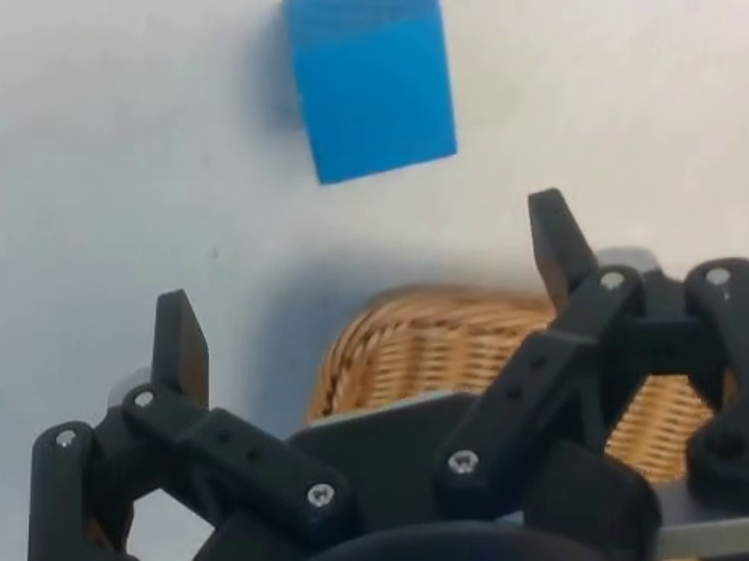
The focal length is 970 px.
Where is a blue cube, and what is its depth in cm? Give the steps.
Position in the image: (368, 57)
Opposite edges: (299, 93), (447, 73)
Apparent span = sqrt((447 - 299)^2 + (93 - 73)^2) = 149 px
Real span: about 4.7 cm
Depth = focal length * real span / apparent span = 970 * 4.7 / 149 = 30.6 cm
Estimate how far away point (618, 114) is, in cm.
37.0
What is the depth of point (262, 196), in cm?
39.4
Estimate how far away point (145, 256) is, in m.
0.41
